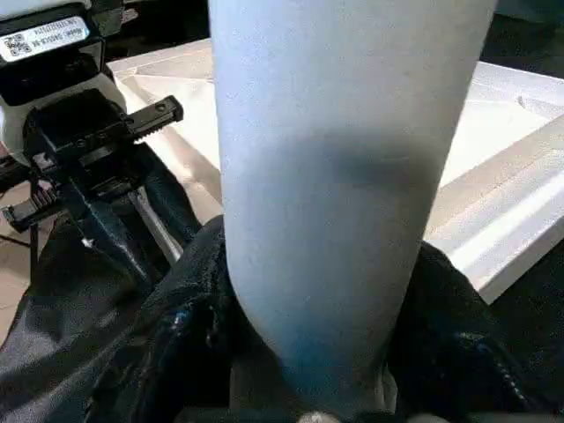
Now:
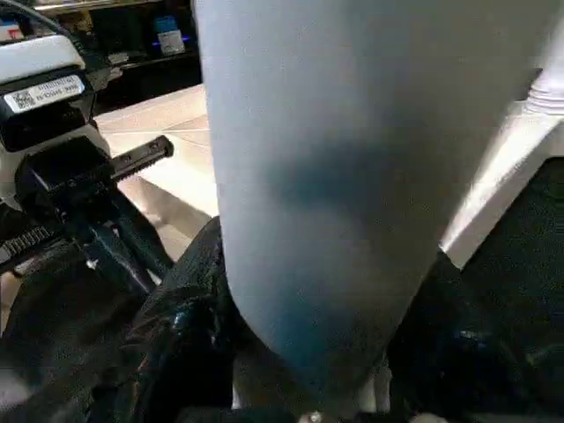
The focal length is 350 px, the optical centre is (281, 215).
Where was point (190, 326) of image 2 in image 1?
on the gripper
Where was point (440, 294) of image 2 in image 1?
on the gripper
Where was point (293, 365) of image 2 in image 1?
on the gripper
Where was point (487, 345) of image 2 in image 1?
on the gripper
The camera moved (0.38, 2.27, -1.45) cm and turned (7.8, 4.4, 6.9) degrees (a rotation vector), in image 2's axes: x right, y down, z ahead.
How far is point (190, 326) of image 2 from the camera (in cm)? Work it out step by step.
Same point in image 1: it moves with the camera, so can't triangulate
Estimated depth ~ 6.5 cm
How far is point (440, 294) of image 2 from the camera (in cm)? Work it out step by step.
Same point in image 1: it moves with the camera, so can't triangulate
Estimated depth ~ 7.1 cm
